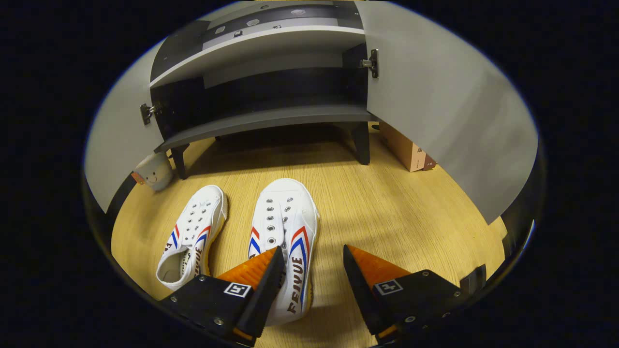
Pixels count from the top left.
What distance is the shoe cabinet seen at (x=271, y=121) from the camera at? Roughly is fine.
Approx. 25 cm.
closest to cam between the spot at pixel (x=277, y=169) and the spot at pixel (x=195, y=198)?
The spot at pixel (x=195, y=198).
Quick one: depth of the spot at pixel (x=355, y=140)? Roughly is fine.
Approx. 32 cm.
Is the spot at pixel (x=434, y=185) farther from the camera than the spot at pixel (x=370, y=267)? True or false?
True.
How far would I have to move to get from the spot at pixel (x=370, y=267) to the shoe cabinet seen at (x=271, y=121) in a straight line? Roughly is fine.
Approx. 27 cm.
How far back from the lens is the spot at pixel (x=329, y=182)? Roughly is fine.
Approx. 31 cm.
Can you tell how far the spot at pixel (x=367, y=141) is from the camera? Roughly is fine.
Approx. 31 cm.
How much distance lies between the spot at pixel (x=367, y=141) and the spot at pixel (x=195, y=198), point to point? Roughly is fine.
Approx. 38 cm.
